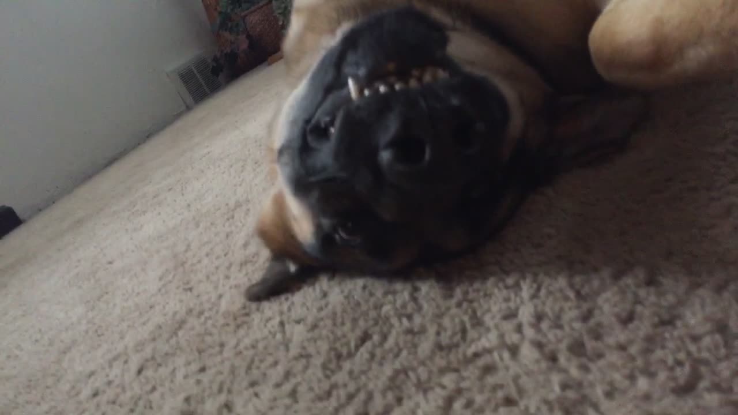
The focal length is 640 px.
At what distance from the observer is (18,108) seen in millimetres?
3041

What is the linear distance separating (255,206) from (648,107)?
2.66ft

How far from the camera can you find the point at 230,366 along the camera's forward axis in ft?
3.06

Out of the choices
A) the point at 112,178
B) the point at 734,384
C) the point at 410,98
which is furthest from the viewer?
the point at 112,178

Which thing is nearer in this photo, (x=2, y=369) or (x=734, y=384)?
(x=734, y=384)

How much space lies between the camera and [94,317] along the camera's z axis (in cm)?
130

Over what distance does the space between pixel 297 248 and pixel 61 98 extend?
2648 millimetres

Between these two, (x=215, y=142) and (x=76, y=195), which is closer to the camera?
(x=215, y=142)

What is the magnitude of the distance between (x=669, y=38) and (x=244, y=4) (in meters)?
3.46

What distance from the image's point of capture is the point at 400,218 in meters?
0.87

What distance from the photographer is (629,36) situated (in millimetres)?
843

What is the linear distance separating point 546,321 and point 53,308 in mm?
1161

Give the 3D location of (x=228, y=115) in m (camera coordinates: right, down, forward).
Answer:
(-0.60, -0.39, 2.74)

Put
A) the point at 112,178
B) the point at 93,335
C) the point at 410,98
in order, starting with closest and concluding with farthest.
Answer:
the point at 410,98 < the point at 93,335 < the point at 112,178

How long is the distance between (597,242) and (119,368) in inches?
30.4

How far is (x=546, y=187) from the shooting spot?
992 mm

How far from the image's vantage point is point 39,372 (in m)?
1.18

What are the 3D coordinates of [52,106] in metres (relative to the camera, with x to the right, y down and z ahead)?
(-1.57, -0.50, 3.18)

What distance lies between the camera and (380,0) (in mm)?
1087

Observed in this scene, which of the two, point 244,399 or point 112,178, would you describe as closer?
point 244,399

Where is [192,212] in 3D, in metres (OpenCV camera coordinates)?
(-0.44, 0.01, 1.61)

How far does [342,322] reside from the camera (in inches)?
36.3

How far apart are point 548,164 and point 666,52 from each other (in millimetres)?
246
